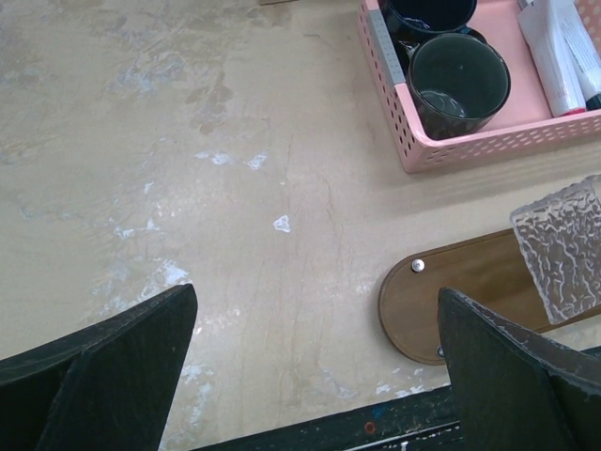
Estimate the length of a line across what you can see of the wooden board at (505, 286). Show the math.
Physical span: about 8.5 cm
Edge pixels: (489, 234), (517, 322)
Apparent span = sqrt((517 - 489)^2 + (322 - 234)^2) = 92 px
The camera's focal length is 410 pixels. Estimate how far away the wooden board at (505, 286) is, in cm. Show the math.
Depth = focal length * physical span / apparent span = 410 * 8.5 / 92 = 37.9 cm
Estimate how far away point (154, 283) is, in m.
0.368
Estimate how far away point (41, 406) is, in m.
0.071
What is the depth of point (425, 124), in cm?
36.6
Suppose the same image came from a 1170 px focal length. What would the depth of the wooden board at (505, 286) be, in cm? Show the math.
Depth = focal length * physical span / apparent span = 1170 * 8.5 / 92 = 108.1 cm
